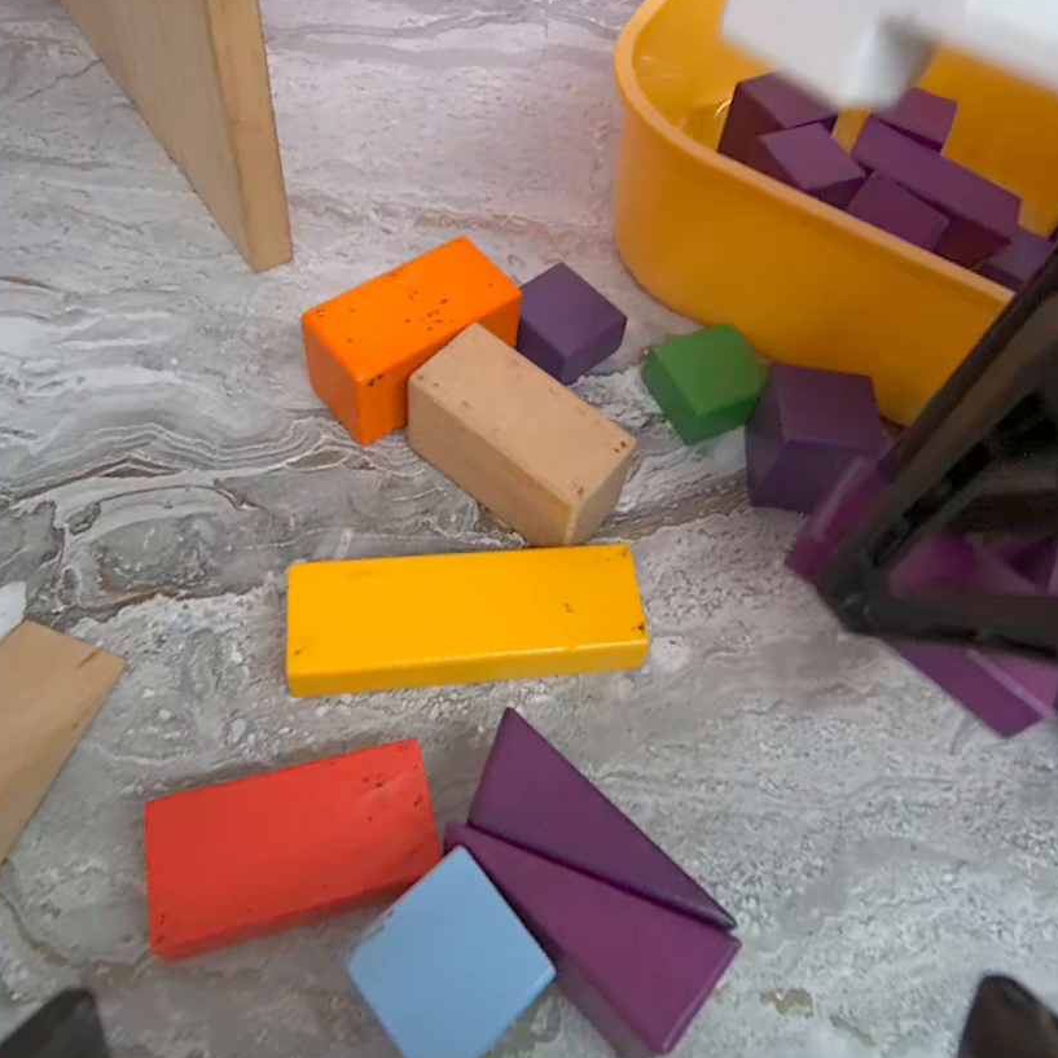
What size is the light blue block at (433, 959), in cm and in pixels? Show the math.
True size ≈ 3.0 cm
Edge pixels: (389, 910), (504, 1036)
Size in pixels = √((504 - 389)² + (1036 - 910)²) = 171 px
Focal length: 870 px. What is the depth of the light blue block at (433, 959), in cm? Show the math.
Depth = focal length × true size / size in pixels = 870 × 3.0 / 171 = 15.3 cm
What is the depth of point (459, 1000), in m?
0.16
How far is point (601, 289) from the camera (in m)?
0.31
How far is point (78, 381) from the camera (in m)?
0.26
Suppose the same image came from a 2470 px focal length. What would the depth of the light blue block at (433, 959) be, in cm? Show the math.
Depth = focal length × true size / size in pixels = 2470 × 3.0 / 171 = 43.3 cm
